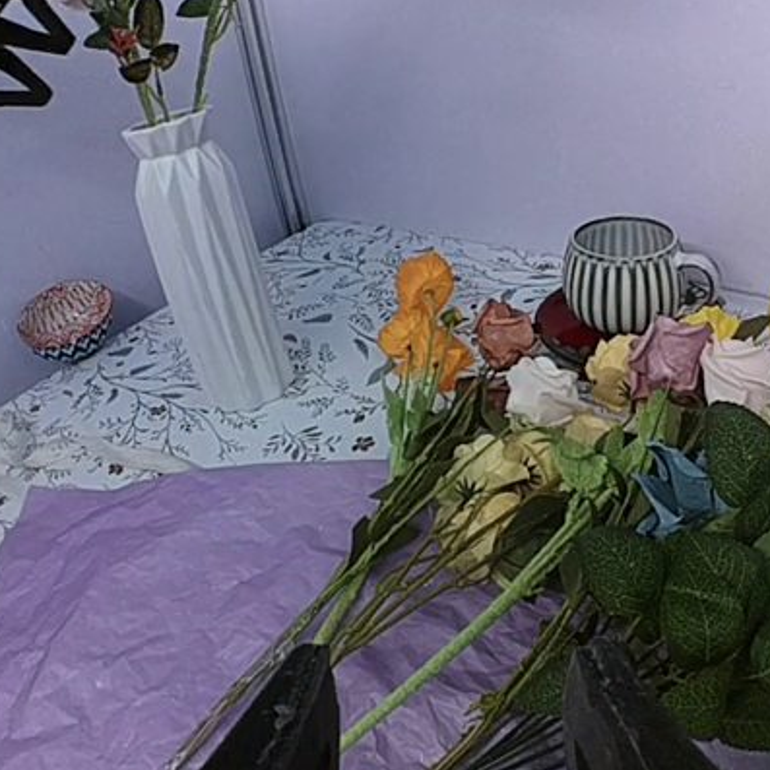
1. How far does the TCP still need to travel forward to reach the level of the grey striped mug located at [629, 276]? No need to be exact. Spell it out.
Fifteen inches.
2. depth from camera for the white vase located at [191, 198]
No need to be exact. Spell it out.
Seventeen inches.
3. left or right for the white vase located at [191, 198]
Left.
